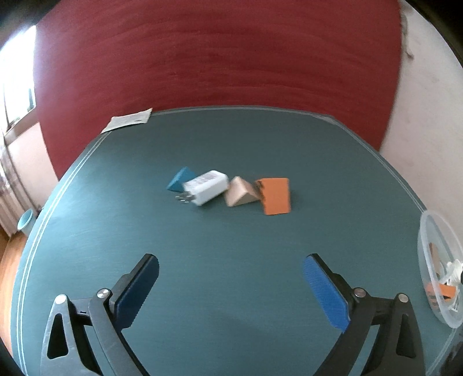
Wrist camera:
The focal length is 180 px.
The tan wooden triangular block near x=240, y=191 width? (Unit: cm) approximately 3.7 centimetres
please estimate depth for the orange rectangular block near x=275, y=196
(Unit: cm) approximately 20.5 centimetres
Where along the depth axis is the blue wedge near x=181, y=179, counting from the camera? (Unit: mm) approximately 221 millimetres
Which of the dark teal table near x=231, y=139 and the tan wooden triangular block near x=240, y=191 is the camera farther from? the dark teal table
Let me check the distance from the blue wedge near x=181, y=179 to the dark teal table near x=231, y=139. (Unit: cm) approximately 17.0 centimetres
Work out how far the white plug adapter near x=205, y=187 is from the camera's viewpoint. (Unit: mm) approximately 199 millimetres
